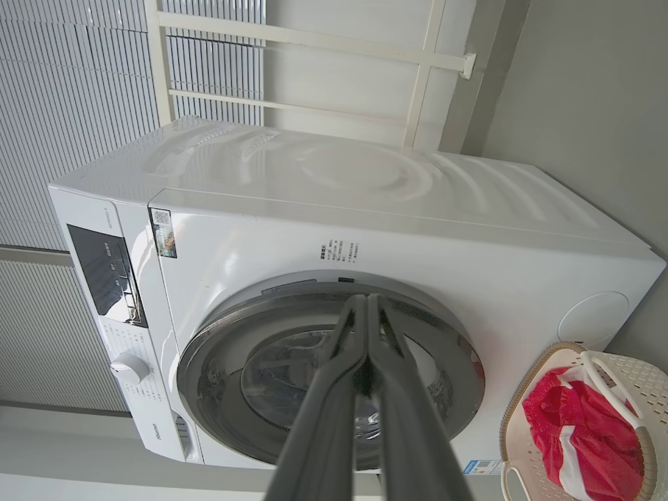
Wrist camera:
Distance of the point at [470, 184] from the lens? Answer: about 671 millimeters
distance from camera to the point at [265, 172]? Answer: about 573 millimeters
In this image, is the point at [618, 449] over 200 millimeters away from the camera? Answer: yes
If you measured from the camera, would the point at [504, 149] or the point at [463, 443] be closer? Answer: the point at [463, 443]
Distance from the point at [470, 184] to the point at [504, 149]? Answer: about 496 millimeters
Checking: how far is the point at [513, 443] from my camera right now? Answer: about 596 millimeters
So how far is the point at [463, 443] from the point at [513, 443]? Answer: about 108 millimeters
